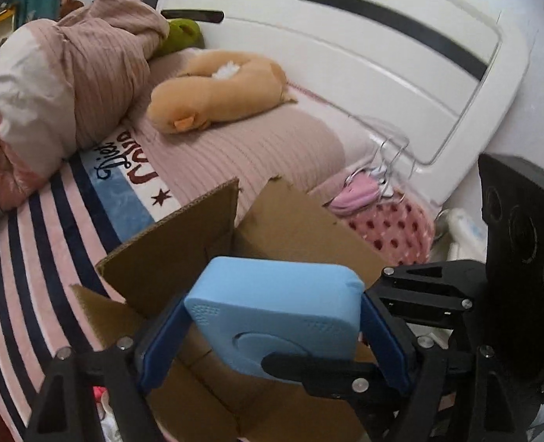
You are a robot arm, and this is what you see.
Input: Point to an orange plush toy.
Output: (213, 89)
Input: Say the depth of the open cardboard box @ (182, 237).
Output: 7 inches
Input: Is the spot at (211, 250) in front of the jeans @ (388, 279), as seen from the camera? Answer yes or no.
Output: not in the image
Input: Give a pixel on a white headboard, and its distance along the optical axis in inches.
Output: (393, 61), 16 inches
